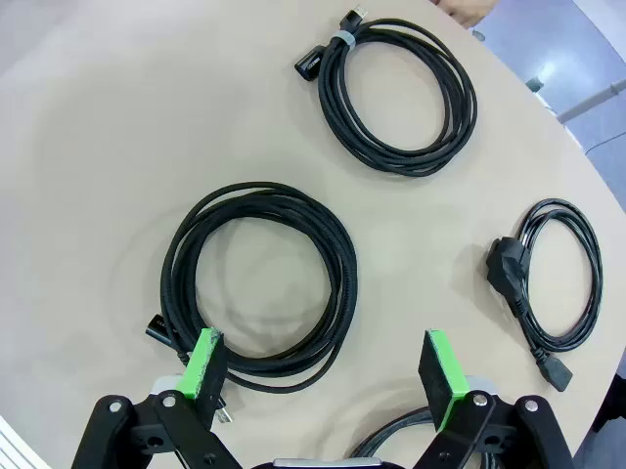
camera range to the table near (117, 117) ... 239 millimetres.
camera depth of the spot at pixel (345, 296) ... 240 millimetres.
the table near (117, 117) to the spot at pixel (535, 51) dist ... 2159 millimetres.
